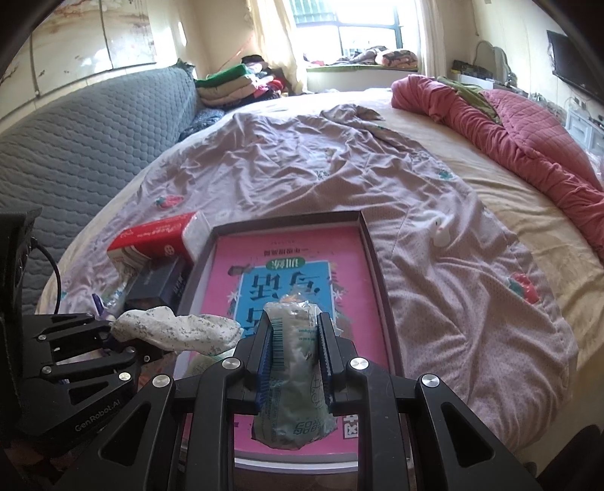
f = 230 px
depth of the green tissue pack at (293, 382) ~9.8 cm.
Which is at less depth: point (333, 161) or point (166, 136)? Point (333, 161).
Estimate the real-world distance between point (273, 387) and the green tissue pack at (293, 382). ~1.0 cm.
